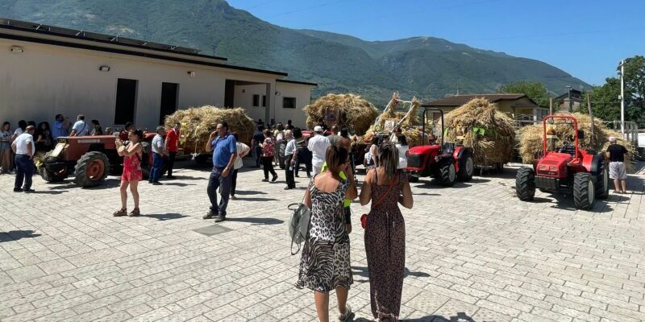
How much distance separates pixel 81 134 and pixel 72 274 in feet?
32.9

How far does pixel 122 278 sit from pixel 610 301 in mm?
5304

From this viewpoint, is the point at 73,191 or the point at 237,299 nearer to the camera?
the point at 237,299

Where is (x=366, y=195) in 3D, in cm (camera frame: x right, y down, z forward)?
(38, 30, 353)

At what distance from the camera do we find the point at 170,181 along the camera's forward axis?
12062mm

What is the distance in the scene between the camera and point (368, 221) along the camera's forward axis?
3535mm

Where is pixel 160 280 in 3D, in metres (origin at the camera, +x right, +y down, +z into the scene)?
(-1.84, 1.35, 4.59)

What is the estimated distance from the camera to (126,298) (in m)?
4.11

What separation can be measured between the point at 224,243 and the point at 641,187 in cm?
1305

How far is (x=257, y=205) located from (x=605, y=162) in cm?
973

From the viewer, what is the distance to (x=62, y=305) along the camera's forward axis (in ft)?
12.8

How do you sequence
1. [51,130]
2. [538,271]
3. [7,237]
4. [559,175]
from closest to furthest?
[538,271] → [7,237] → [559,175] → [51,130]

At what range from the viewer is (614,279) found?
16.1 ft

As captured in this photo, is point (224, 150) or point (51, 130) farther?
point (51, 130)

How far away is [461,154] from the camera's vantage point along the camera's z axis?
12.9 metres

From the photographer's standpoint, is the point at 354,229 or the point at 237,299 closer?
the point at 237,299

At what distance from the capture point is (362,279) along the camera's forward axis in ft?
15.4

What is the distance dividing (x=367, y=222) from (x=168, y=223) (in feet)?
15.6

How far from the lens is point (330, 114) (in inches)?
691

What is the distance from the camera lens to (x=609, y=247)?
20.5ft

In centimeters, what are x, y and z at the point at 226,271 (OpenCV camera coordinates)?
(-115, 133, 489)

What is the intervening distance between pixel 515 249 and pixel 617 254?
1444 millimetres

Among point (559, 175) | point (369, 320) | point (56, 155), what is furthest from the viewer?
point (56, 155)
